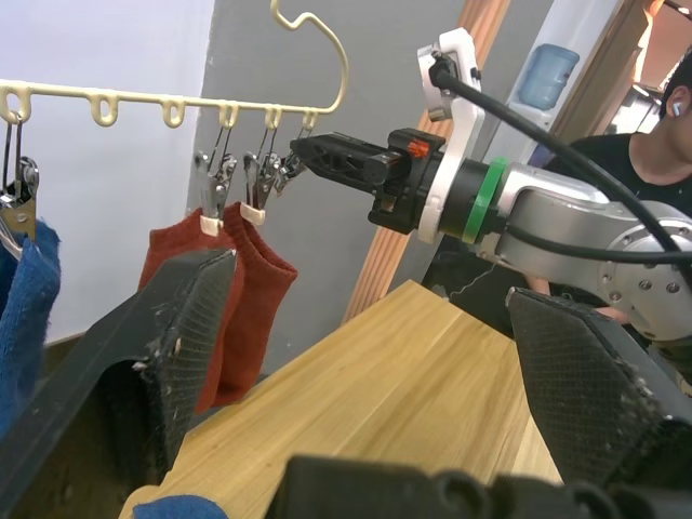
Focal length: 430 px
- Estimate the real-world distance between the person @ (663,130) and pixel (391,261). Roughly is fine.
- ~65cm.
- Say how much deeper the person @ (663,130) sits than pixel (559,466). Roughly is fine.
- ~77cm.
- Relative to the camera, is pixel (657,448) farther off than pixel (391,261)?
- Nope.
- Who is nearer to the camera, pixel (433,488) or pixel (356,157)?
- Pixel (433,488).
- Nearer to camera: pixel (353,152), or pixel (629,381)?
- Pixel (629,381).
- distance pixel (353,152) and pixel (657,448)
Roughly is fine.
- ~23cm.
